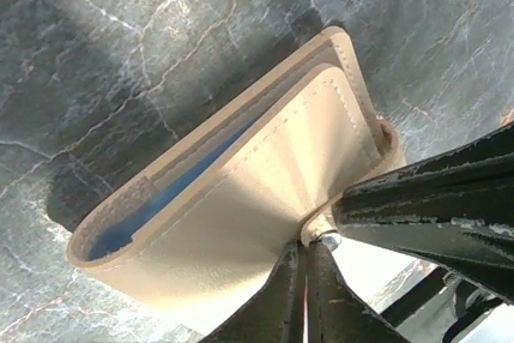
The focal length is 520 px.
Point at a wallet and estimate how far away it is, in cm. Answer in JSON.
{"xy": [180, 241], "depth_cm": 11.9}
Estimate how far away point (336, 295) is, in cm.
10.0
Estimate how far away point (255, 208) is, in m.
0.127
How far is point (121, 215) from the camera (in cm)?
11.6
